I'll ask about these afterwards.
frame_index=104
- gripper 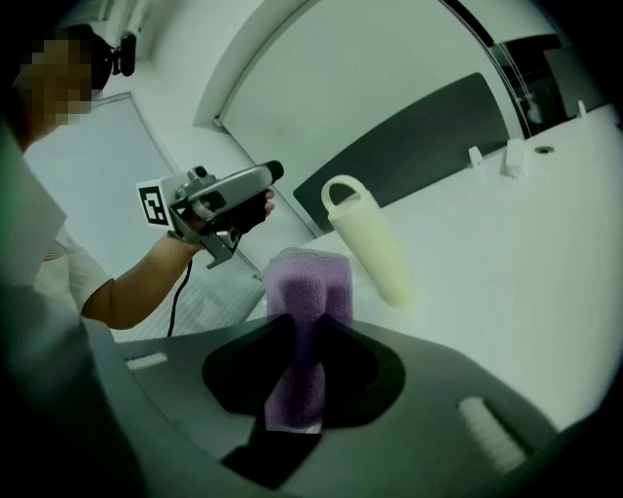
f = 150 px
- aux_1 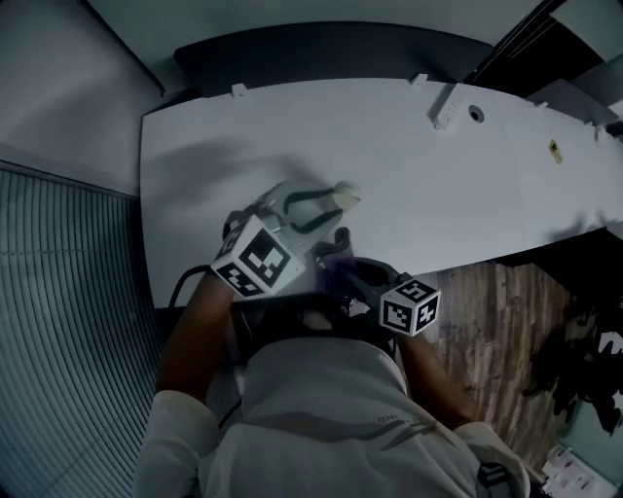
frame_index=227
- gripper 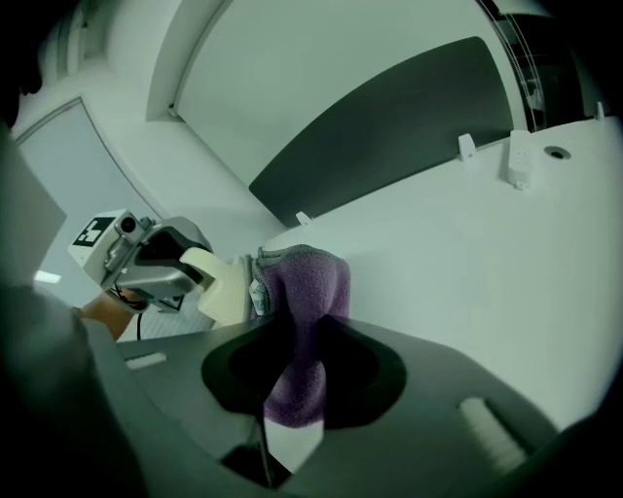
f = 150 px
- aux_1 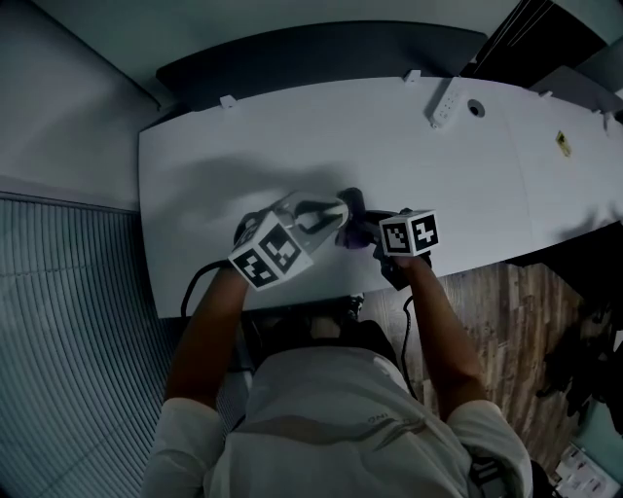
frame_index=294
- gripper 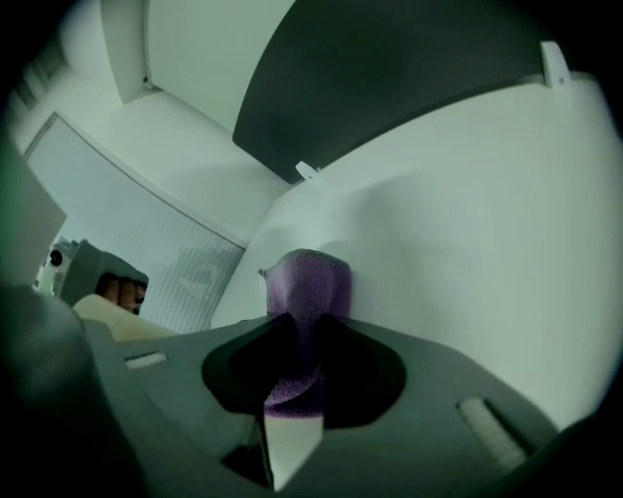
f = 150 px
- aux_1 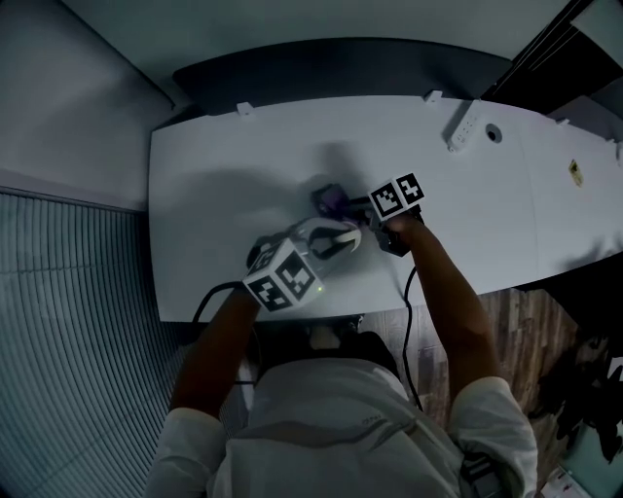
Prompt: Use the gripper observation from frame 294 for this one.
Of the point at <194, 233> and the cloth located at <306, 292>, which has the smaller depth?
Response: The cloth located at <306, 292>.

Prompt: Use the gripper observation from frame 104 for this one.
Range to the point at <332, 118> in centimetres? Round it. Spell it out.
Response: Fifty-two centimetres.

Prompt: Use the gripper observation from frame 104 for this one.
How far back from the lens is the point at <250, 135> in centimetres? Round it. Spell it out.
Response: Sixty-nine centimetres.

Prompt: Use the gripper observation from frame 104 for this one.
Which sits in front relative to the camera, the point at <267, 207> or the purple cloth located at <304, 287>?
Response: The purple cloth located at <304, 287>.

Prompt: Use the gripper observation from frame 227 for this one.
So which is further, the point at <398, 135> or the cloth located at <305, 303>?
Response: The point at <398, 135>.

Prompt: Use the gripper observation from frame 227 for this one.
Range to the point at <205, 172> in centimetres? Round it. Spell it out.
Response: Sixty-three centimetres.

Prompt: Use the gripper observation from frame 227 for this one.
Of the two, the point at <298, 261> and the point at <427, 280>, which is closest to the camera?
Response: The point at <298, 261>.

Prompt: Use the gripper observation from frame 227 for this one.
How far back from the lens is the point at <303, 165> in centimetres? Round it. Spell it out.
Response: Thirty-nine centimetres.

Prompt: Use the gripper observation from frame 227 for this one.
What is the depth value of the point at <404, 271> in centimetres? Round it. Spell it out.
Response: Twenty centimetres.

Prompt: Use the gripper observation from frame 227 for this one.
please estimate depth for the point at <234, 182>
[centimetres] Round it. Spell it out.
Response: Seventy-six centimetres.

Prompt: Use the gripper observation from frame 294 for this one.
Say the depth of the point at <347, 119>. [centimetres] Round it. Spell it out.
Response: Twenty-two centimetres.

